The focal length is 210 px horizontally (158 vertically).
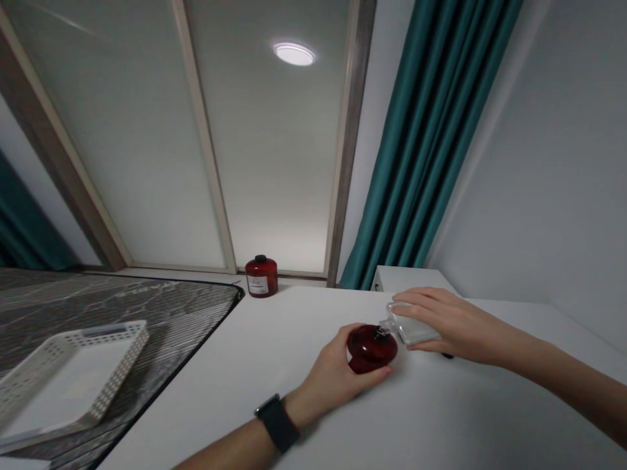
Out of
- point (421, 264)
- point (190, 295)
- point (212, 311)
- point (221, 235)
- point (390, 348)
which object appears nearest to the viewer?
point (390, 348)

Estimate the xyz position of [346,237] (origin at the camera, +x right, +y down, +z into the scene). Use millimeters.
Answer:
(233, 27, 1391)

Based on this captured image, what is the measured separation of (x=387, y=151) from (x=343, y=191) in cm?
37.8

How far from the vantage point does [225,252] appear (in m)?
1.887

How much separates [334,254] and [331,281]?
0.341 meters

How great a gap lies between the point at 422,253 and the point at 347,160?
888 millimetres

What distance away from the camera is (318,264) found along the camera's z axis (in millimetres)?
1753

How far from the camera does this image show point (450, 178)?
0.943m

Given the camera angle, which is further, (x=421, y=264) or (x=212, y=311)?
(x=421, y=264)

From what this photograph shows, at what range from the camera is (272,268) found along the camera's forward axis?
560mm

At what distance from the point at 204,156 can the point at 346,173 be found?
87.5cm

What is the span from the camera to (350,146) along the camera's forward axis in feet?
3.575

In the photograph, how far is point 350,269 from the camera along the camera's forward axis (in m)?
1.451

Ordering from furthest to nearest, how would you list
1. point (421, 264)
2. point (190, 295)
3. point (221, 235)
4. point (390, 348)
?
point (221, 235), point (421, 264), point (190, 295), point (390, 348)

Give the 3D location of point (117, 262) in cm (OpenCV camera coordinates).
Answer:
(-184.5, 36.3, 237.7)

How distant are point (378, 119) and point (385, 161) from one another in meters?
0.315

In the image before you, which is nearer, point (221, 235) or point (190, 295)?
point (190, 295)

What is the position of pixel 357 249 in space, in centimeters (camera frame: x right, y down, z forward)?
(29.6, 13.3, 133.6)

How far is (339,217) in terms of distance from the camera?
4.334 ft

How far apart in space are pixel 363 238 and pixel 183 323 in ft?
3.130

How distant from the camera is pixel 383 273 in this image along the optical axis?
1174mm

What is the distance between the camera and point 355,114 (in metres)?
0.996
